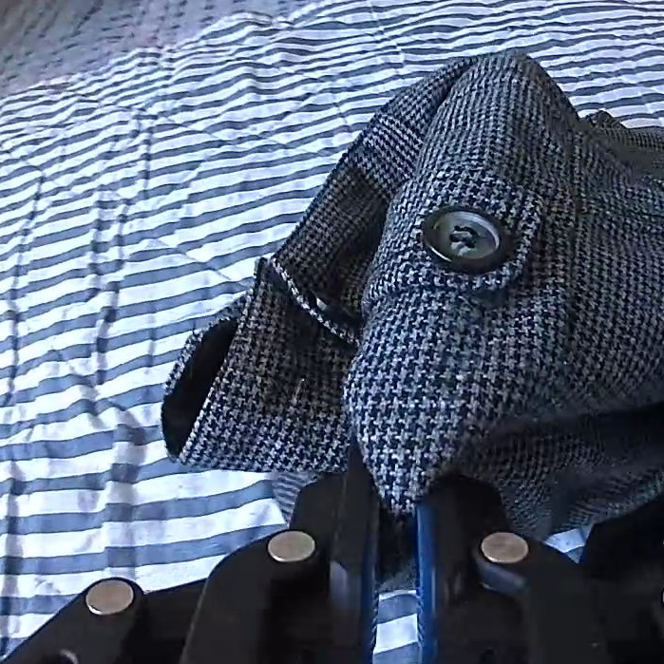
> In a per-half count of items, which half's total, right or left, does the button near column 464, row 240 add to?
Right
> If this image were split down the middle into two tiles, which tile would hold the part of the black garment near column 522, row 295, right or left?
Right
